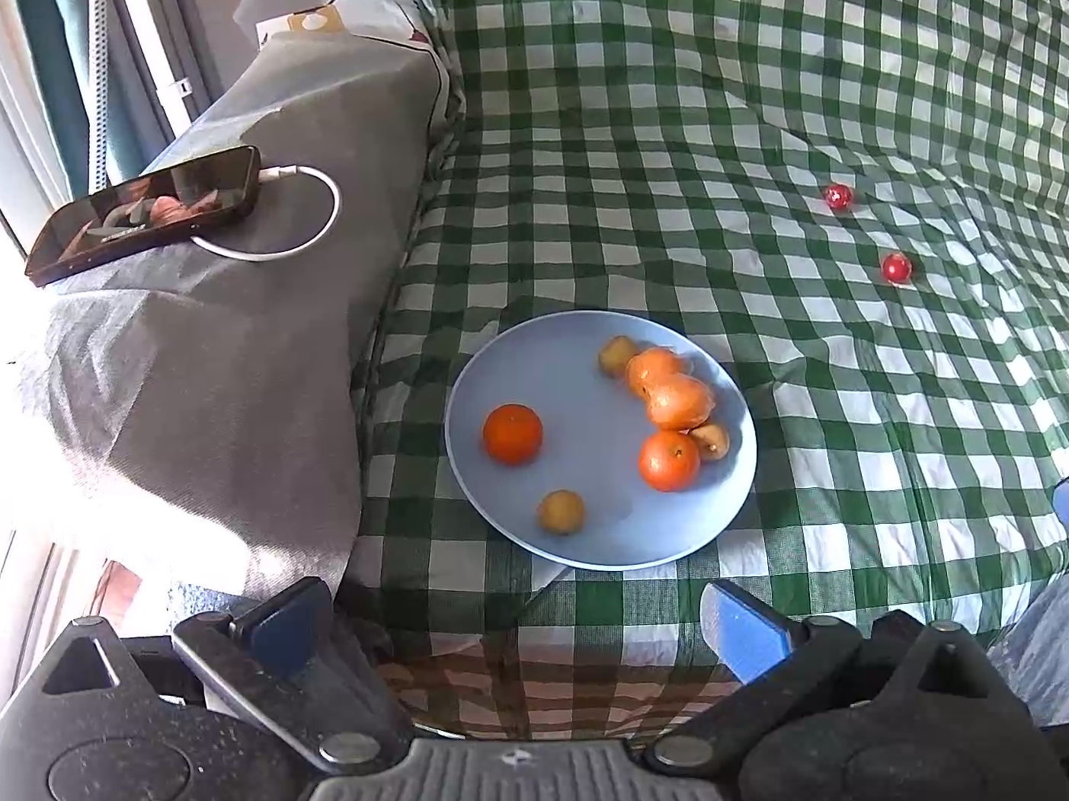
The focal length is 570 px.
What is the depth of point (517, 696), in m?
0.31
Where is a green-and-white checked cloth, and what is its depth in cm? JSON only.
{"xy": [660, 108], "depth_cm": 59.2}
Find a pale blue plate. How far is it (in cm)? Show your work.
Pixel: (542, 365)
Opposite edges: (446, 440), (754, 440)
Apparent span = 754 - 446 = 308 px
Physical span ≈ 19.8 cm
Distance from the camera = focal length * physical span / apparent span = 570 * 19.8 / 308 = 36.6 cm
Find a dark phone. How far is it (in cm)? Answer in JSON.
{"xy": [161, 208], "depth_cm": 26.1}
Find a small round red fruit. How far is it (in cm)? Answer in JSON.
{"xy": [898, 266], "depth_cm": 45.8}
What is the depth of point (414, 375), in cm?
39.8
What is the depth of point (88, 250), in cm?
24.0
